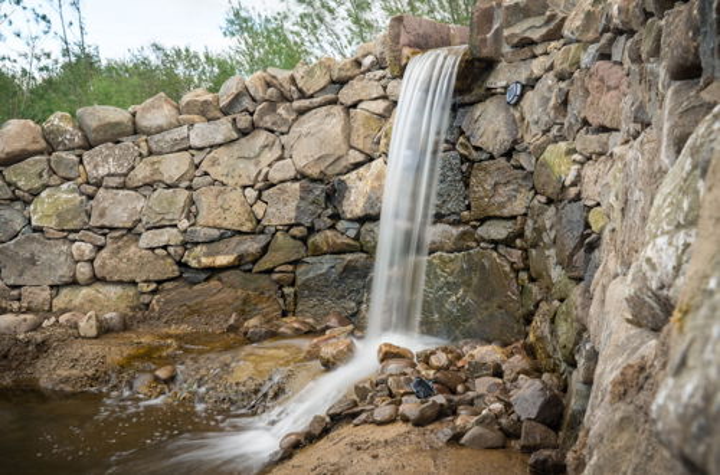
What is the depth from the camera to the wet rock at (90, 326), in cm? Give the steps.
Edges: (91, 310), (91, 338)
True span parallel to the image plane ≈ 24.9 cm
Span in pixels = 338 - 310 = 28 px
Focal length ≈ 510 px
Depth = focal length · true span / span in pixels = 510 · 24.9 / 28 = 453.5 cm
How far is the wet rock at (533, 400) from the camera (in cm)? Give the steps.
Edges: (510, 403), (563, 403)
True span parallel to the image plane ≈ 23.3 cm
Span in pixels = 563 - 510 = 53 px
Depth = focal length · true span / span in pixels = 510 · 23.3 / 53 = 224.2 cm
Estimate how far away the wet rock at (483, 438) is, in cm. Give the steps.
Edges: (460, 439), (506, 442)
True span parallel to the image plane ≈ 19.8 cm
Span in pixels = √((506 - 460)² + (442 - 439)²) = 46 px
Depth = focal length · true span / span in pixels = 510 · 19.8 / 46 = 219.5 cm
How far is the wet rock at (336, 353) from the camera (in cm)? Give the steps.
Edges: (319, 353), (353, 353)
True span parallel to the image plane ≈ 23.9 cm
Span in pixels = 353 - 319 = 34 px
Depth = focal length · true span / span in pixels = 510 · 23.9 / 34 = 358.5 cm
